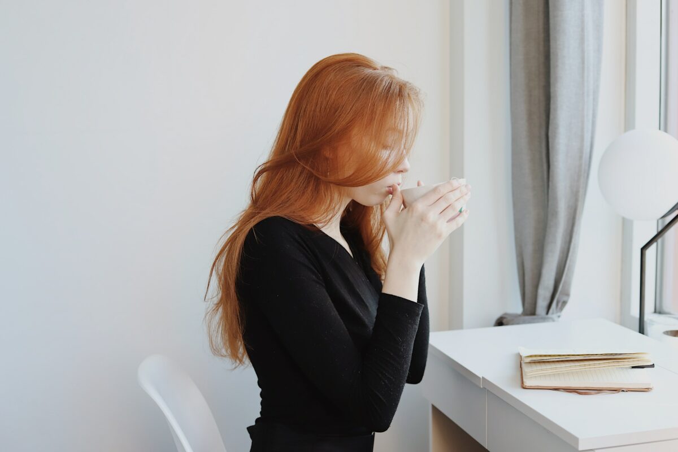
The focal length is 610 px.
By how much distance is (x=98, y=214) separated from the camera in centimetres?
162

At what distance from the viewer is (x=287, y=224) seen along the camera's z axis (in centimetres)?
104

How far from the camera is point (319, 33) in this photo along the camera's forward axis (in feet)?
5.71

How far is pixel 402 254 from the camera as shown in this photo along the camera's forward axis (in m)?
1.03

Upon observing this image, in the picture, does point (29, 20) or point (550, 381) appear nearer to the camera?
point (550, 381)

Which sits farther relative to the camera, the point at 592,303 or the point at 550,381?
the point at 592,303

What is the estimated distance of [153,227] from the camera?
167cm

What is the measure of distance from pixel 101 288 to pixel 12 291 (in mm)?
221

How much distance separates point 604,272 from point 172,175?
1353 millimetres

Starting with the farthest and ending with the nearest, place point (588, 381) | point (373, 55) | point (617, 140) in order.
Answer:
point (373, 55), point (617, 140), point (588, 381)

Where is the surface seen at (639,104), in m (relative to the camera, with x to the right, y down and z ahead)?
(0.90, -0.37, 1.82)

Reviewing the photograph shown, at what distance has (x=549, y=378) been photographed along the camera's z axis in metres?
1.15

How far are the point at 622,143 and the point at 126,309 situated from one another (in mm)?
1350

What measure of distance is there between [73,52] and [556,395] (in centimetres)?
141

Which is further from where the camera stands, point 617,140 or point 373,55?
point 373,55

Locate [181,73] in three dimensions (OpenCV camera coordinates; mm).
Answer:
(-429, -414, 1646)

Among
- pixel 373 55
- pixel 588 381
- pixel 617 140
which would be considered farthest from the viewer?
pixel 373 55

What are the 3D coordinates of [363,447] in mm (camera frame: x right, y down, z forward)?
(45, 409, 1120)

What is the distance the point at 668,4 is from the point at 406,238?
1.33m

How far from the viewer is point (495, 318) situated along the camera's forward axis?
188cm

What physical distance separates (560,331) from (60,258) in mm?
1320

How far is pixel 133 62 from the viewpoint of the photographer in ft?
5.29

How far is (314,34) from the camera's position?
1.74 meters
